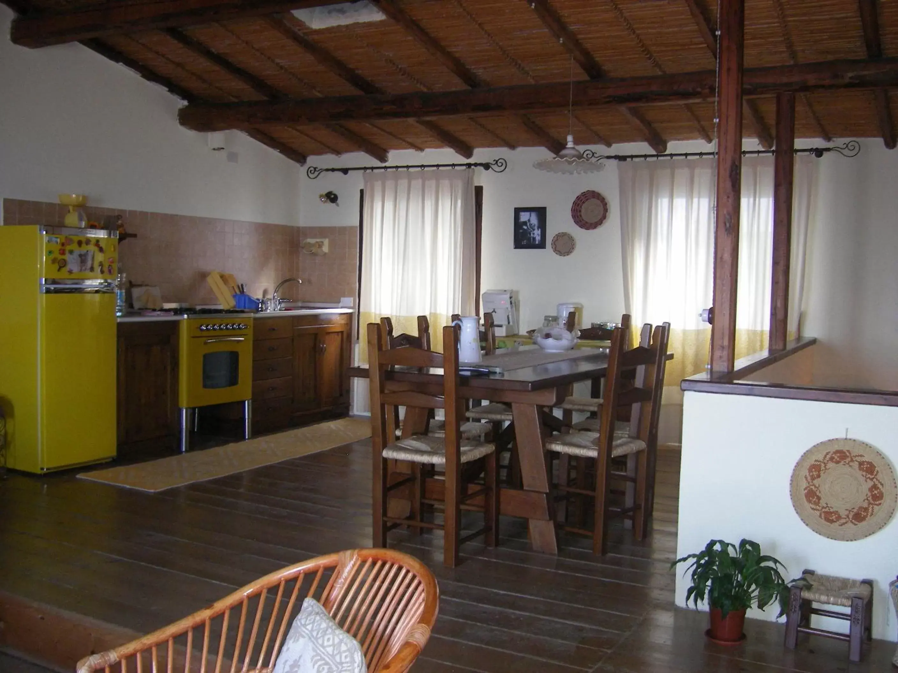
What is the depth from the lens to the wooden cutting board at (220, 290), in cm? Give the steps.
Opposite edges: (214, 271), (228, 309)
True size across the line of sight ~ 33.2 cm
Size in the image = sqrt((228 - 214)**2 + (309 - 271)**2) = 40 px
Focal length ~ 860 px
Depth = focal length * true size / size in the image = 860 * 33.2 / 40 = 713.8 cm
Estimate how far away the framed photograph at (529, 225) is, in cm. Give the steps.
Opposite edges: (529, 206), (529, 249)
True size across the line of sight ~ 34.3 cm
Size in the image = 249 - 206 = 43 px
Depth = focal length * true size / size in the image = 860 * 34.3 / 43 = 686.0 cm
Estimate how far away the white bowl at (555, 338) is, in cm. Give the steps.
Opposite edges: (534, 340), (578, 340)
True size across the line of sight ~ 25.1 cm
Size in the image = 578 - 534 = 44 px
Depth = focal length * true size / size in the image = 860 * 25.1 / 44 = 490.6 cm
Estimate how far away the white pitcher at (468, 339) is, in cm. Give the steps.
Opposite edges: (465, 316), (468, 363)
True size across the line of sight ~ 22.8 cm
Size in the image = sqrt((468 - 465)**2 + (363 - 316)**2) = 47 px
Depth = focal length * true size / size in the image = 860 * 22.8 / 47 = 417.2 cm
